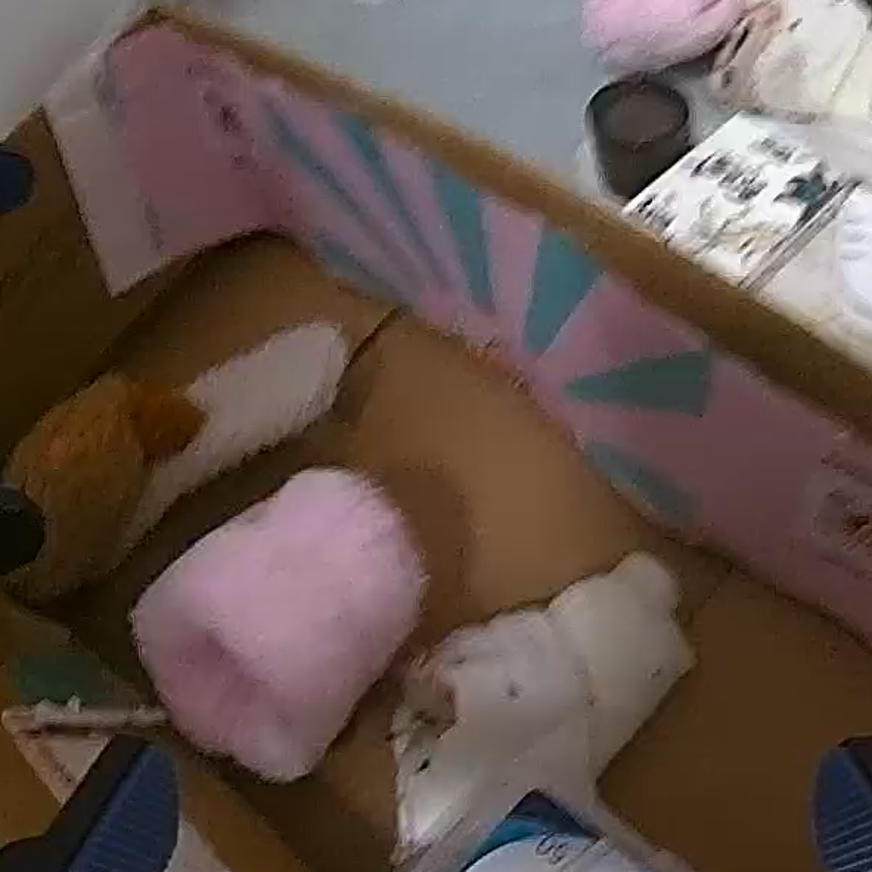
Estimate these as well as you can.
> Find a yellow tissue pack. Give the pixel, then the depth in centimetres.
The camera can't see the yellow tissue pack from here.
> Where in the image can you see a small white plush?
[565, 666]
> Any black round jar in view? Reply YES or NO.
YES
